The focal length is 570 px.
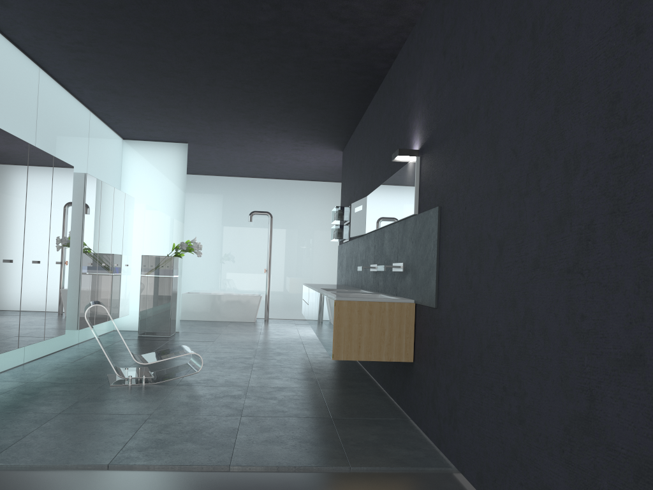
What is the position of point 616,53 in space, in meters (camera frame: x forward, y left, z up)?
(2.19, -1.13, 0.79)

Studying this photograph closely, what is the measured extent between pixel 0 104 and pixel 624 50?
6346mm

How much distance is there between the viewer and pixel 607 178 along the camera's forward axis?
87.3 inches

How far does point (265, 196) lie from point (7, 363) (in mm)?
9294

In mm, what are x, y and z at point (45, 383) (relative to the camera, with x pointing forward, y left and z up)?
(6059, 3010, -1347)

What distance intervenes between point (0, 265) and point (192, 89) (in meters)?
3.62

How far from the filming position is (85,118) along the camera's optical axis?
8.98m

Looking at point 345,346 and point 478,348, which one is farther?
point 345,346

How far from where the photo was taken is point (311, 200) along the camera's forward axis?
15.4 m

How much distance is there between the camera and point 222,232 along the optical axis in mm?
15117

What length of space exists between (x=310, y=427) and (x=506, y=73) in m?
3.11

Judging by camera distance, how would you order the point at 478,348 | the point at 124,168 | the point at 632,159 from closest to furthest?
the point at 632,159 → the point at 478,348 → the point at 124,168

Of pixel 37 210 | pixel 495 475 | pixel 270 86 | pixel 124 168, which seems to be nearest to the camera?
pixel 495 475

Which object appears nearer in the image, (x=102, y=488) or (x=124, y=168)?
(x=102, y=488)

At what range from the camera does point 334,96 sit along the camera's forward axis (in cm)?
799

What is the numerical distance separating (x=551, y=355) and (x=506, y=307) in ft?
1.85

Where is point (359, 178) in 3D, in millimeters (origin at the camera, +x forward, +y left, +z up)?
(8961, -531, 1241)

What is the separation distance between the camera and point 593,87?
2.35m

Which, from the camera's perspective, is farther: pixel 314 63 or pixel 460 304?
pixel 314 63

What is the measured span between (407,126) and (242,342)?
224 inches

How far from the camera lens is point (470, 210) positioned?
3.77 meters

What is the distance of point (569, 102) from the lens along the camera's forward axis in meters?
2.53

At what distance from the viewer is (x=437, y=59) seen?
4.73 m
